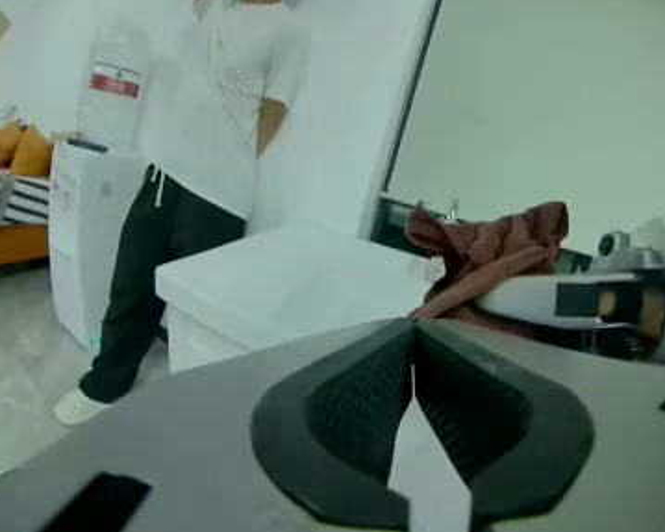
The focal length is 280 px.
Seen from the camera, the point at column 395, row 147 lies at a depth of 92.0cm.
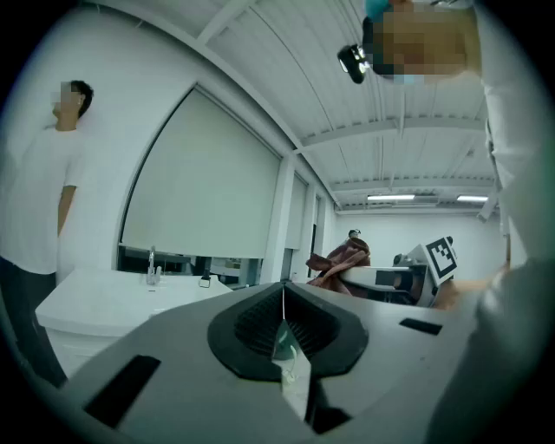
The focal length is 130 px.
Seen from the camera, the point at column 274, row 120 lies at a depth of 145.6cm.
